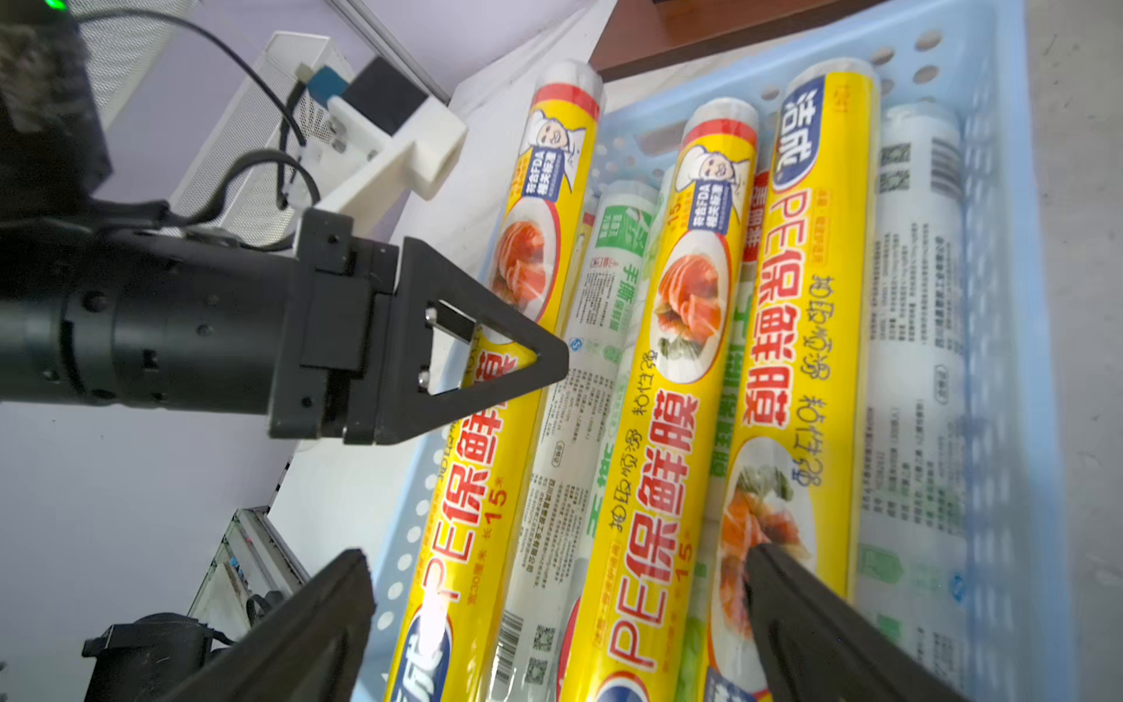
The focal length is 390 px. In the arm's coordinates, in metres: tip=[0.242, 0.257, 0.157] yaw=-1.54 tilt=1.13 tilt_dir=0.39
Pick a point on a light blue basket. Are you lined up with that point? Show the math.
Light blue basket: at (1015, 474)
Going straight down, the gripper lands at: (667, 580)
Offset right in the image ≈ 0.097 m
Offset up in the image ≈ 0.020 m
Image right, in the arm's axes = (cos(yaw), sin(yaw)) = (cos(-1.54), sin(-1.54)) = (0.031, -1.000)
Image up, in the arm's axes = (-sin(yaw), cos(yaw)) = (1.000, 0.031)
Move = offset right × image right + offset up × image up = 0.097 × (0.031, -1.000) + 0.020 × (1.000, 0.031) = (0.023, -0.096) m
New position = tip + move = (0.242, 0.257) + (0.023, -0.096) = (0.265, 0.161) m
Length of the move = √(0.023² + (-0.096)²) = 0.099 m
Lined up (within 0.02 m)? 0.099 ≥ 0.02, so no
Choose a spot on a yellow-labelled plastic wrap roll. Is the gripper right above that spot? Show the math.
Yellow-labelled plastic wrap roll: at (626, 649)
Going straight down, the gripper lands at: (667, 580)
Offset right in the image ≈ -0.017 m
Offset up in the image ≈ -0.019 m
Image right, in the arm's axes = (cos(yaw), sin(yaw)) = (cos(-1.54), sin(-1.54)) = (0.031, -1.000)
Image up, in the arm's axes = (-sin(yaw), cos(yaw)) = (1.000, 0.031)
Move = offset right × image right + offset up × image up = -0.017 × (0.031, -1.000) + (-0.019) × (1.000, 0.031) = (-0.020, 0.016) m
New position = tip + move = (0.242, 0.257) + (-0.020, 0.016) = (0.222, 0.273) m
Length of the move = √((-0.020)² + 0.016²) = 0.026 m
Lined up (within 0.02 m)? 0.026 ≥ 0.02, so no
